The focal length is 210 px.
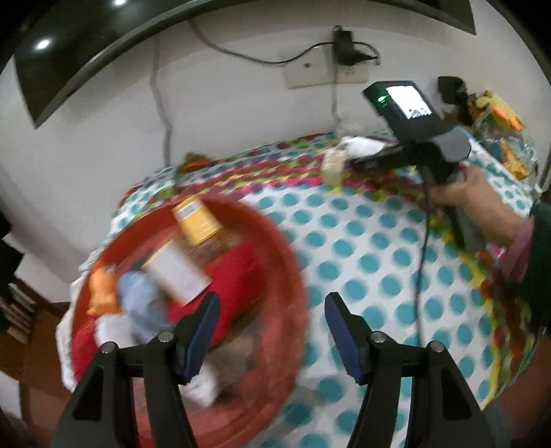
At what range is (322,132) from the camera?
1.331ft

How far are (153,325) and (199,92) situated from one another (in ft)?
1.276

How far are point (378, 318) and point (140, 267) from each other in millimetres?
310

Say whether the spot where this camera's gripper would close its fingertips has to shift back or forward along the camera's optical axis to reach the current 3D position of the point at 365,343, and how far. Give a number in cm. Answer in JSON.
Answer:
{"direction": "back", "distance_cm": 6.0}

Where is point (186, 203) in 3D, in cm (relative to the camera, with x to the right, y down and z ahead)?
(-10.7, -4.3, 25.0)

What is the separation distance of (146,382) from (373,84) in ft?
0.917

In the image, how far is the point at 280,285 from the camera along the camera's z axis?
0.208 meters

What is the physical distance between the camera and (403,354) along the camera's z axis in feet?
0.209

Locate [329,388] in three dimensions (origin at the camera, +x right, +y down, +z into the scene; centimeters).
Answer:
(4.8, 12.5, 13.8)

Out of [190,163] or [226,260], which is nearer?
[226,260]

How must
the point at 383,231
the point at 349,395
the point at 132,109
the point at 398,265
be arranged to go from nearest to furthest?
the point at 349,395
the point at 398,265
the point at 383,231
the point at 132,109

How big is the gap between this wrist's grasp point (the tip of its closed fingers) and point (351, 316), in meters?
0.056

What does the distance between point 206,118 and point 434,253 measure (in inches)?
17.33

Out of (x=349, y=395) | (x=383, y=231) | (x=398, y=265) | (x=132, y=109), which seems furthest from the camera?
(x=132, y=109)

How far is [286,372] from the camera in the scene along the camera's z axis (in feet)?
0.405

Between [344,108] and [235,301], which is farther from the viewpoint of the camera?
[344,108]

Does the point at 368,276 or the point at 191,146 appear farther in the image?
the point at 191,146

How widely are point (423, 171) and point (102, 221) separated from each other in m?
0.757

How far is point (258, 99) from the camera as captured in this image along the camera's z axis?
34.2cm

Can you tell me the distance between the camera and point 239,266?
16.9cm

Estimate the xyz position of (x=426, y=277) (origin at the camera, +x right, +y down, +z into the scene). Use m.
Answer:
(0.163, 0.042, 0.176)

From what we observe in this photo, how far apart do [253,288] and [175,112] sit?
37.5 cm

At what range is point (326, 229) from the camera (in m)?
0.247

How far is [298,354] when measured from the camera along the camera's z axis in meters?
0.131

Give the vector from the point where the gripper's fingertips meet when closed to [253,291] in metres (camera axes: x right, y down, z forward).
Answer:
(-0.016, 0.013, 0.053)

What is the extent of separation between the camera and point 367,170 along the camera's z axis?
0.233 meters

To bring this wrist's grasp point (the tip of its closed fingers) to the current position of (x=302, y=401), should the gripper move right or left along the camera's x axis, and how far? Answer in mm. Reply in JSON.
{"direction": "right", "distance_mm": 26}
